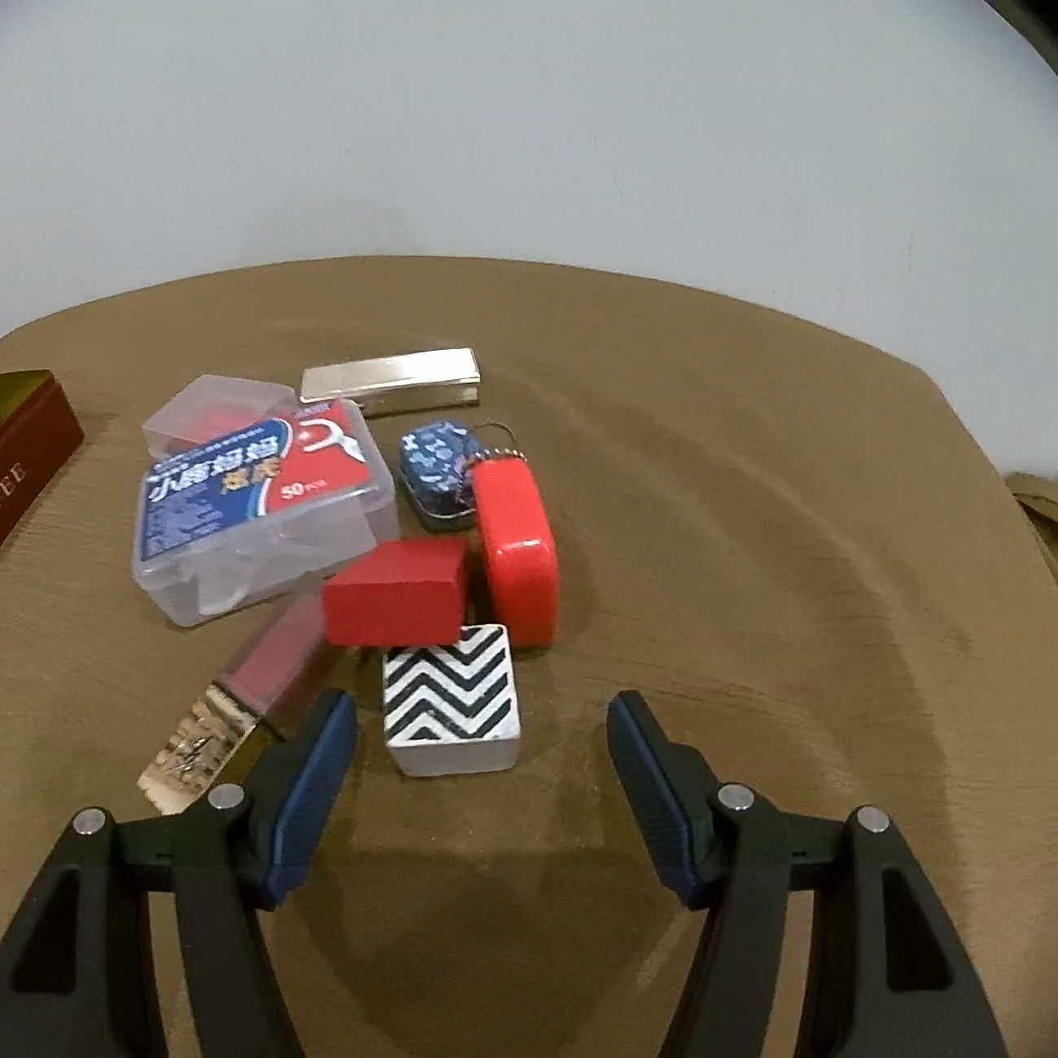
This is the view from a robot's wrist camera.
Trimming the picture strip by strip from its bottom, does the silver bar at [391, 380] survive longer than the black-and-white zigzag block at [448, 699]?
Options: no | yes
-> yes
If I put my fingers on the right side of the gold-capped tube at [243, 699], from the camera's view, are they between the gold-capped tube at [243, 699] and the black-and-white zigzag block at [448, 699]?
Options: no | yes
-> yes
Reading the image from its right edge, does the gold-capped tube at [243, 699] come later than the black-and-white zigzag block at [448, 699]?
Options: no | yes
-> yes
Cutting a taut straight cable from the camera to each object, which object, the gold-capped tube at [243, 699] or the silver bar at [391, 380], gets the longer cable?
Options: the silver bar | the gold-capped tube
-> the silver bar
